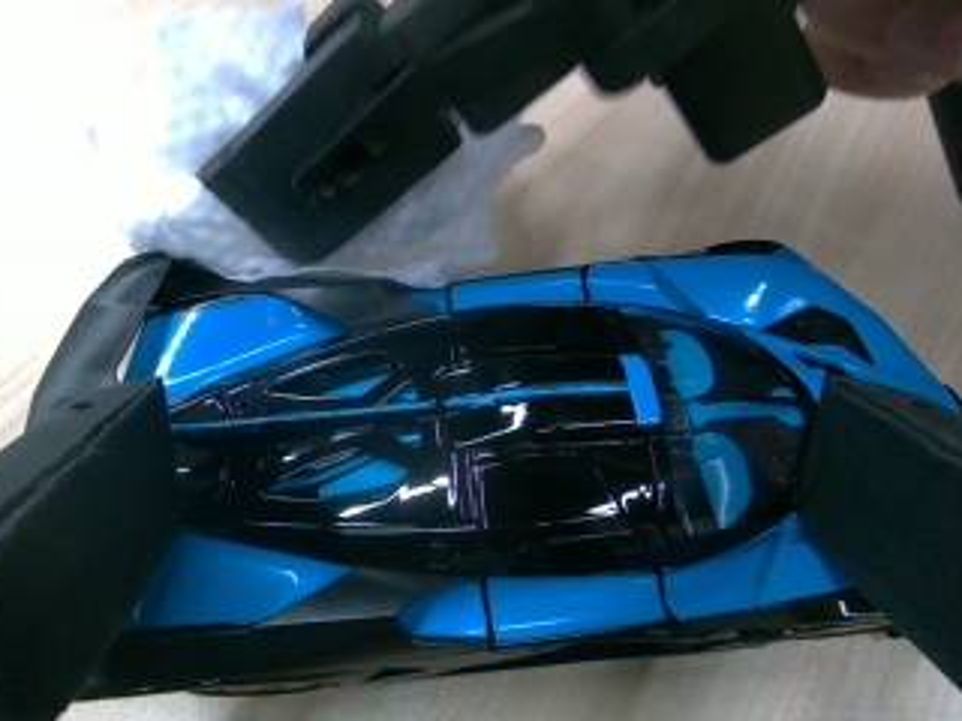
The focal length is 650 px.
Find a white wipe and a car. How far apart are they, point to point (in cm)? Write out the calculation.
White wipe: at (229, 49), depth ≈ 10.0 cm
Car: at (488, 455), depth ≈ 8.4 cm
Difference across the image ≈ 7.1 cm
Depth difference = 10.0 - 8.4 = 1.6 cm
Straight-line distance = √(difference across the image² + depth difference²) = √(7.1² + 1.6²) = 7.3 cm
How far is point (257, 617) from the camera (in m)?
0.08
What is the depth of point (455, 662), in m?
0.08
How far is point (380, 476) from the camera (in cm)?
8.5
